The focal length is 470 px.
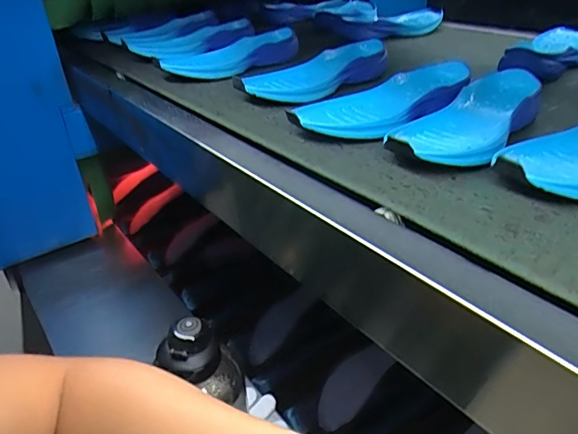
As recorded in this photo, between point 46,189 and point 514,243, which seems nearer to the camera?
point 514,243

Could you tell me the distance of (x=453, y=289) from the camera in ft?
1.048

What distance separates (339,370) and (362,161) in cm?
39.2

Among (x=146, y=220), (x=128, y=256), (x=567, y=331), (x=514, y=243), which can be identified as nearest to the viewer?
(x=567, y=331)

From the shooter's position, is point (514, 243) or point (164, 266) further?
point (164, 266)

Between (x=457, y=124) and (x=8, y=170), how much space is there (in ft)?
3.403

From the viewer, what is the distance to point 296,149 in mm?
533

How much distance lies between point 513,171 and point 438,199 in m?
0.066

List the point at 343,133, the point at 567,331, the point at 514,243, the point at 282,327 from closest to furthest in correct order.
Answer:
1. the point at 567,331
2. the point at 514,243
3. the point at 343,133
4. the point at 282,327

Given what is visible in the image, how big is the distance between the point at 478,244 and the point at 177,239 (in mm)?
803

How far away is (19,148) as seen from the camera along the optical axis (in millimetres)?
1056

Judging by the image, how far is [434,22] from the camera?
0.997 meters

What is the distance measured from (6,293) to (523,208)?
94.1cm

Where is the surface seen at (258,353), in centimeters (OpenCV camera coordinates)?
(-5.3, 24.0, 82.9)

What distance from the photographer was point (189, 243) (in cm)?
104.7

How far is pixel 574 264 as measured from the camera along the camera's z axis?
1.116ft

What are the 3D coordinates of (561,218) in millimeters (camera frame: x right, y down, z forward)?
(227, 1, 391)

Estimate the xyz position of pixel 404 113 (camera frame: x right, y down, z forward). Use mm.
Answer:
(133, -119, 540)

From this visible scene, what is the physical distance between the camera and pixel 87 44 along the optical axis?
2.911 feet

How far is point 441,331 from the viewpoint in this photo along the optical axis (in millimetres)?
690

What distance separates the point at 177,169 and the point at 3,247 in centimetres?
78.9

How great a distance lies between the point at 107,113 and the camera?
0.827m

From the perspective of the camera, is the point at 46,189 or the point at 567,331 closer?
the point at 567,331
